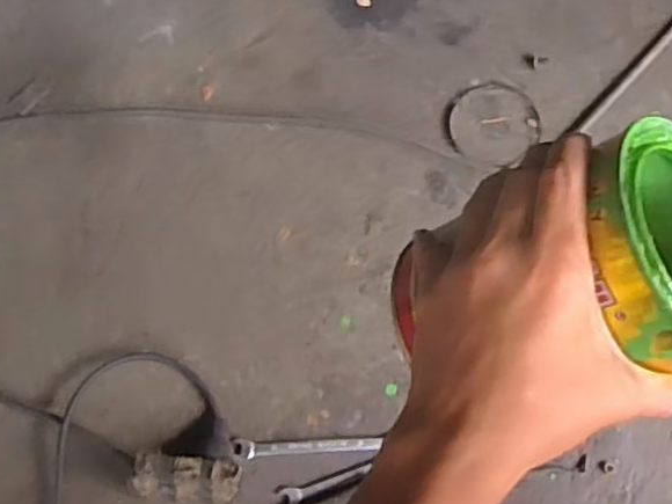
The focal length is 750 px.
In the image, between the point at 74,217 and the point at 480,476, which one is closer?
the point at 480,476

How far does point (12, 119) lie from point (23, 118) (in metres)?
0.013

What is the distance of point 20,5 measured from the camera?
0.813 m

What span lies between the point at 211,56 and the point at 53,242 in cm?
26.3

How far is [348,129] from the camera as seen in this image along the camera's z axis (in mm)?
789

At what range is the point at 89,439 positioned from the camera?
647mm

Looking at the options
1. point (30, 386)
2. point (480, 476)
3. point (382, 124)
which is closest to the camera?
point (480, 476)

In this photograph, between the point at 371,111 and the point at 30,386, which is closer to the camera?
the point at 30,386

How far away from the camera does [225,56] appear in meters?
0.809

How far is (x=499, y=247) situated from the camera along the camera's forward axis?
287mm

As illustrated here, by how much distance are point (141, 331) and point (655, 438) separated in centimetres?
48.9

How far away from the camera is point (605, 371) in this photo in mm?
283

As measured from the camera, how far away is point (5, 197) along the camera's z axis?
0.729 meters

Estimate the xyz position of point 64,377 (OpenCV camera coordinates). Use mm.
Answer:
(-251, 116, 672)

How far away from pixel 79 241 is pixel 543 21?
21.75 inches

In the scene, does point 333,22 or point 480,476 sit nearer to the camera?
point 480,476

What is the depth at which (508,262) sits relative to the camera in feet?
0.922

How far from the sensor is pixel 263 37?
82.1cm

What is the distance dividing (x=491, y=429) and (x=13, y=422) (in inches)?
20.73

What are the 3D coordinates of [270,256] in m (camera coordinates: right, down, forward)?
(-0.065, 0.005, 0.724)

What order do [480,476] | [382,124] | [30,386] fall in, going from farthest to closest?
[382,124] > [30,386] > [480,476]

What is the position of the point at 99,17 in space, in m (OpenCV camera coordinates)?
(-0.260, -0.255, 0.812)
